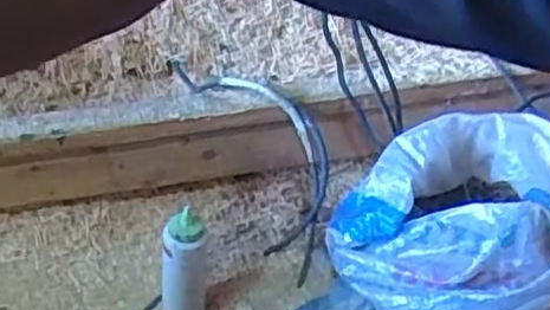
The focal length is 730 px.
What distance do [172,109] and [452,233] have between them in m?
0.368

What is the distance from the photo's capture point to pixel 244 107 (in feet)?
3.045

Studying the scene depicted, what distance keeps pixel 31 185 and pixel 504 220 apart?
0.564m

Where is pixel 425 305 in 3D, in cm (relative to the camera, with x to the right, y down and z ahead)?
(15.1, 15.3, 75.7)

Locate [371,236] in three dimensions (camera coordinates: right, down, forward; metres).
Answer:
(0.103, 0.087, 0.797)

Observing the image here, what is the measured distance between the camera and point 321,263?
40.79 inches

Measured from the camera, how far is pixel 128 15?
0.302 m

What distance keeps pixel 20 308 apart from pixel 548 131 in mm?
653

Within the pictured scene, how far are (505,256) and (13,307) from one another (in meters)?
0.585

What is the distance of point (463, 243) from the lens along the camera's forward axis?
74.5 centimetres

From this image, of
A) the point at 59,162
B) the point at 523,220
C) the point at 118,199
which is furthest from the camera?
the point at 118,199

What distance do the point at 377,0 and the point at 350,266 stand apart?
53.9cm

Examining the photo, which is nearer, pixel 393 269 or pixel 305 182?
pixel 393 269

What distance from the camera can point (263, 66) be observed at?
1.039 m

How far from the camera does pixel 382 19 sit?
0.304m

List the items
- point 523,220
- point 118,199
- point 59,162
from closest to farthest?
point 523,220 → point 59,162 → point 118,199

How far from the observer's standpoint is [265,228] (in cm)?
102.6

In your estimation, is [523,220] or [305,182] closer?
[523,220]

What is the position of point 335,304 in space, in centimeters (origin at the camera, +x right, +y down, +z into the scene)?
(7.2, 18.1, 89.4)

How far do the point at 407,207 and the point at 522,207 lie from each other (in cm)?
11.4

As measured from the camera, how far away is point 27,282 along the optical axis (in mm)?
928

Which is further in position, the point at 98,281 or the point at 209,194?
the point at 209,194

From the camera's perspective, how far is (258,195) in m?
1.056
